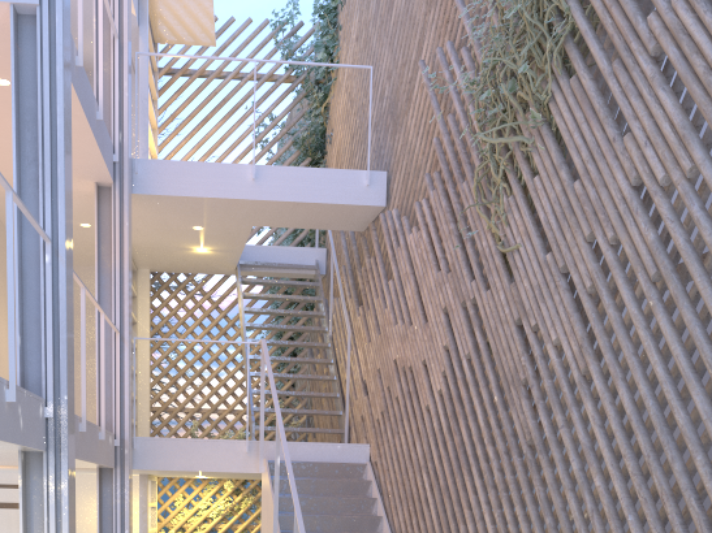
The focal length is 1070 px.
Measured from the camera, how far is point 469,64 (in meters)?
4.49

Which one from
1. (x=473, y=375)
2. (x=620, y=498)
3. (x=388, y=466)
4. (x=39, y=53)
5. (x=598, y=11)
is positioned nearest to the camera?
(x=620, y=498)

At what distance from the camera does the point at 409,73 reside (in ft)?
18.5

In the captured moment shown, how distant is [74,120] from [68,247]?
1.19 meters

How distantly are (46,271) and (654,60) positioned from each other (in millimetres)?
1856

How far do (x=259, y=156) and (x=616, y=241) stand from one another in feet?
16.3

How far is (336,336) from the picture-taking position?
22.2ft

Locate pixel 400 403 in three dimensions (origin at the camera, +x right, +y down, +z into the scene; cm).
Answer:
(21, 60, 504)

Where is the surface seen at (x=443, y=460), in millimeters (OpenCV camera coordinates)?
(350, 737, 4290)

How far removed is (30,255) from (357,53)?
3.61 m

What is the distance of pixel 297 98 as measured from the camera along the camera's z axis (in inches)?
311

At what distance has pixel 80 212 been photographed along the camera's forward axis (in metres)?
6.08

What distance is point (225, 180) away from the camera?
18.9 ft

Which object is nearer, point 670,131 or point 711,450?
point 670,131

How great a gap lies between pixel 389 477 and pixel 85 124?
1993 millimetres

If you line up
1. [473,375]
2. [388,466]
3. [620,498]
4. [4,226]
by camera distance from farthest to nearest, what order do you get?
[4,226] > [388,466] > [473,375] > [620,498]

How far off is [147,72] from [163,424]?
2.09m

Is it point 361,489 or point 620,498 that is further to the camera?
point 361,489

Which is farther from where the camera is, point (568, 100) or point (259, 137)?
point (259, 137)

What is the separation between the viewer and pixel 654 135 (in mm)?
2875

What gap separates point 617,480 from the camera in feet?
9.12

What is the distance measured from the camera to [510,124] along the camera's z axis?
362cm

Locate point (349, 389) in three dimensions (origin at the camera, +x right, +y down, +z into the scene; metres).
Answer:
(-0.03, 0.66, 6.20)
